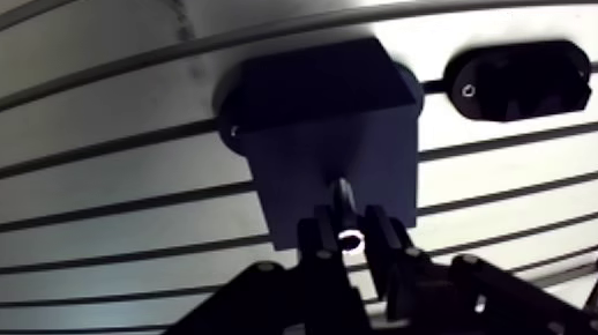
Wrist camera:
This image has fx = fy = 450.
**Question:** From where this photo was taken, how far away is the slotted aluminium table seen at column 72, row 190? Use millimetres.
**Answer:** 279 millimeters

**Question:** How far is pixel column 27, row 240 from where the picture was taken? Use millimetres.
**Answer:** 307 millimeters

**Question:** Estimate the camera's range to the dark cube-shaped block seen at column 326, row 109. Use millimetres.
**Answer:** 184 millimeters

**Question:** If I'm looking through this camera, how far away is the black oval plastic holder seen at column 517, row 79? Use millimetres.
**Answer:** 225 millimeters

**Question:** How far away from the viewer does pixel column 89, row 329 sit? Use millimetres.
**Answer:** 389 millimeters

